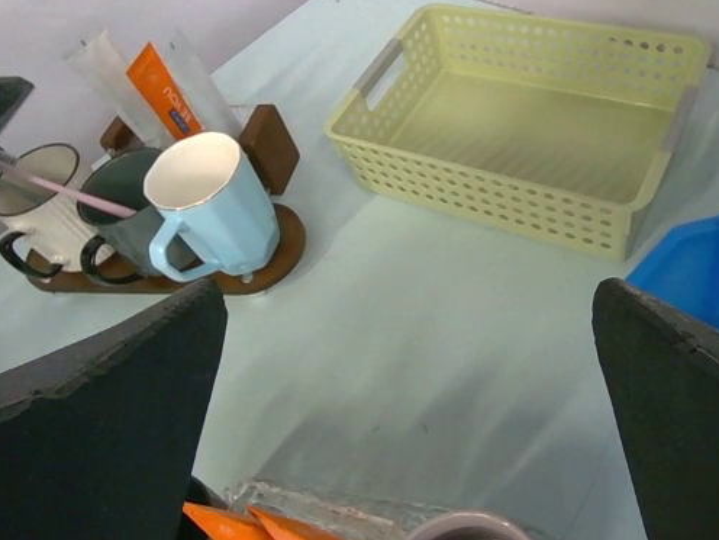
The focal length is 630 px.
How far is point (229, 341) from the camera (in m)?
0.55
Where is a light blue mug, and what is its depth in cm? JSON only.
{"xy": [209, 198], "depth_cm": 46.8}
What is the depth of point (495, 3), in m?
0.81
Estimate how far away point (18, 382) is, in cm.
8.6
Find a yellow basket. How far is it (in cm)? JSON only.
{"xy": [508, 121], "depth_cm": 63.9}
